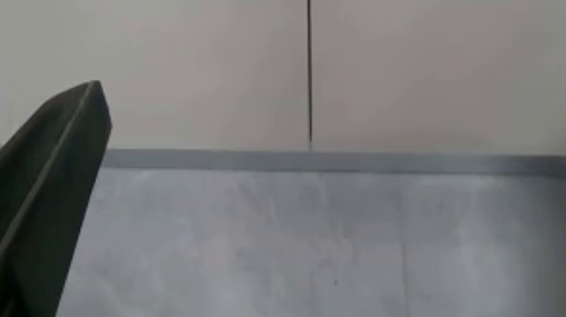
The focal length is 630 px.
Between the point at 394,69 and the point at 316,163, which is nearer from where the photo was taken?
the point at 394,69

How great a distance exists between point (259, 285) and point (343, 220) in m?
0.16

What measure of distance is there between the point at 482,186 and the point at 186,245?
0.45 metres

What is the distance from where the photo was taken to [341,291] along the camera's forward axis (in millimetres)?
850

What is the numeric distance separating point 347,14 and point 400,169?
1.240 ft

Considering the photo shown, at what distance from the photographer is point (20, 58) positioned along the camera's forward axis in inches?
28.28

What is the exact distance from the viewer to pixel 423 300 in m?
0.84

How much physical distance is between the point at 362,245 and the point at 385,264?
4.3 cm

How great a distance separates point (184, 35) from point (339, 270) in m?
0.40

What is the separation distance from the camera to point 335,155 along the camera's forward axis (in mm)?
952

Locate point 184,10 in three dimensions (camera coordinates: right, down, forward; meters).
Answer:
(-0.102, -0.157, 0.649)

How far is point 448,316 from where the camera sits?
822 millimetres

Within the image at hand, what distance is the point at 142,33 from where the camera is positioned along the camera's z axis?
0.68m

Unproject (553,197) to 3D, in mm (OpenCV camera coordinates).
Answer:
(410, 59, 928)

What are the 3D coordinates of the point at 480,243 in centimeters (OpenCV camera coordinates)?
(28.4, 12.1, 88.4)

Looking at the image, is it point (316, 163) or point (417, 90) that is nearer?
point (417, 90)

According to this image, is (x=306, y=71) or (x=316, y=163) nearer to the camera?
(x=306, y=71)

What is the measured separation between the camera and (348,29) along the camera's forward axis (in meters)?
0.66

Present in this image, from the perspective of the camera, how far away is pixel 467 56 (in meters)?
0.68

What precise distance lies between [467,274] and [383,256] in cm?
11.7

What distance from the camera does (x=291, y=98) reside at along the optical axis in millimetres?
754
